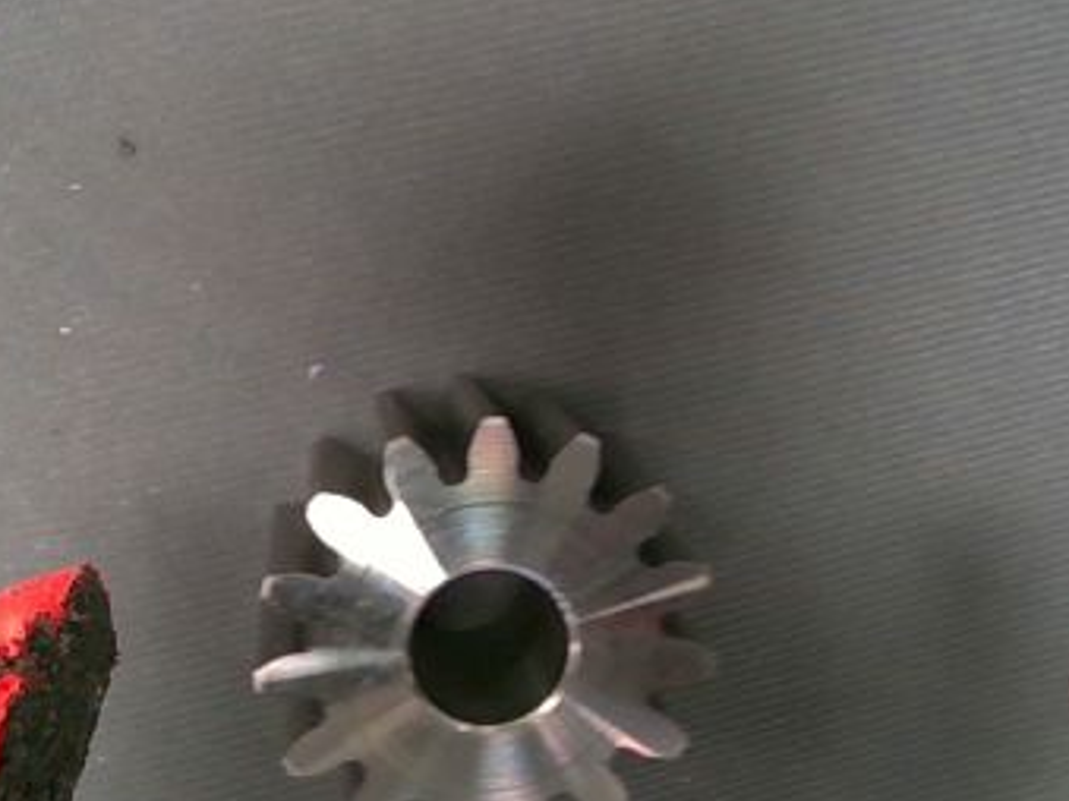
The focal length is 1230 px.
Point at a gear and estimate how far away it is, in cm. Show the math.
Position in the image: (487, 651)
Endpoints: (299, 646), (668, 633)
Apparent size = √((668 - 299)² + (646 - 633)²) = 369 px
Real size ≈ 3.4 cm
Depth = focal length · real size / apparent size = 1230 · 3.4 / 369 = 11.3 cm
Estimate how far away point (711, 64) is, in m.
0.13
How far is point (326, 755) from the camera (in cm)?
11.0
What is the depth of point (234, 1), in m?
0.12
